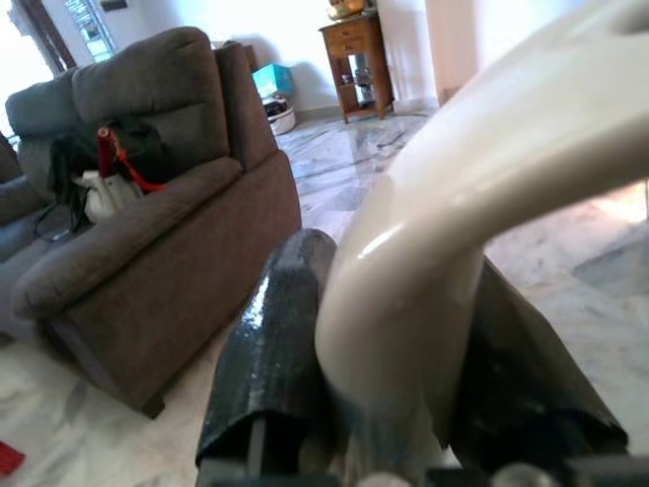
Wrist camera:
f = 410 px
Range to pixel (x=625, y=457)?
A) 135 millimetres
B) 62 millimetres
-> B
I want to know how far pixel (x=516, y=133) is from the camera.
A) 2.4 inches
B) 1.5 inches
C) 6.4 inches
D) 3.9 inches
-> A
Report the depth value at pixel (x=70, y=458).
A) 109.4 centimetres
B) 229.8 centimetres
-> A
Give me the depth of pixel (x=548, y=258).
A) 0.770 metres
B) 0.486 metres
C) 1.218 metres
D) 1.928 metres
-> C
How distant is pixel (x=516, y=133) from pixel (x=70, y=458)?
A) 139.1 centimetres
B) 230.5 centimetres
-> A
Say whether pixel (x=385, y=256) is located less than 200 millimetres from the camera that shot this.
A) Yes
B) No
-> A
